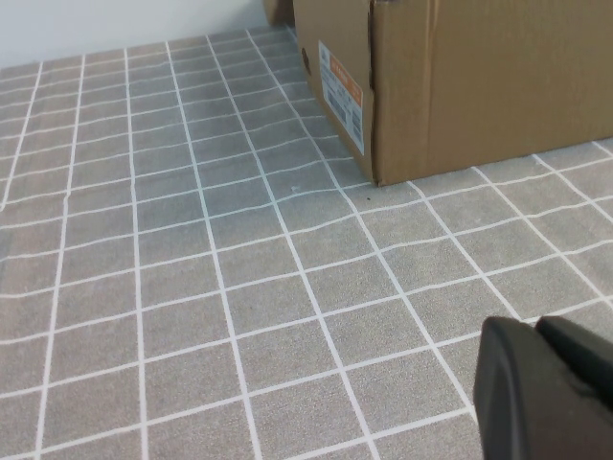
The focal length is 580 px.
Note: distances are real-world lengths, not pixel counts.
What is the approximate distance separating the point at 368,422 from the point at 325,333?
5.7 cm

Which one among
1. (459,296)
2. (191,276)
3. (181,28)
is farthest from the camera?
(181,28)

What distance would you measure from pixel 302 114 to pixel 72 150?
199 mm

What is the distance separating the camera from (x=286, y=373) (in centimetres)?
28.7

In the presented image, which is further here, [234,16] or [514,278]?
[234,16]

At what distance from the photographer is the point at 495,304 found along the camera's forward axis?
312 millimetres

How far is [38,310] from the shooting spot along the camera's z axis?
34.1cm

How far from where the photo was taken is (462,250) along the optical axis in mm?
348

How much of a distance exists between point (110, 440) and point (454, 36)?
0.964ft

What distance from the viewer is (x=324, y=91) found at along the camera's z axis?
0.483m

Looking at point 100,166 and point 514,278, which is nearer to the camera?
point 514,278

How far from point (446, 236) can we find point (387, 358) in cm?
10.5

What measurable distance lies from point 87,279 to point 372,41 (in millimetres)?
224

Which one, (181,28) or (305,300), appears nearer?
(305,300)

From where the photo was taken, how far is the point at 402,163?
40.2 centimetres

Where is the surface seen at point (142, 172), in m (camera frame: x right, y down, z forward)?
(-0.126, -0.056, 0.458)

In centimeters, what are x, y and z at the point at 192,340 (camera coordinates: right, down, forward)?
(-5.9, 5.2, 31.0)

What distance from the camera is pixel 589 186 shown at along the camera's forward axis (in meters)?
0.388

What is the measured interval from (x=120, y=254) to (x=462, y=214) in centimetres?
22.2

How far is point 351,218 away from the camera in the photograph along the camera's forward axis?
383 millimetres

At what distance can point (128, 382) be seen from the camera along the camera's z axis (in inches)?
11.50

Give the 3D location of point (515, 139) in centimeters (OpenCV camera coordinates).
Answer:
(15.0, -7.3, 41.3)

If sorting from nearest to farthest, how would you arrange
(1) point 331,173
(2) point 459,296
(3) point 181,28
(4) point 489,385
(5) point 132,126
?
(4) point 489,385, (2) point 459,296, (1) point 331,173, (5) point 132,126, (3) point 181,28
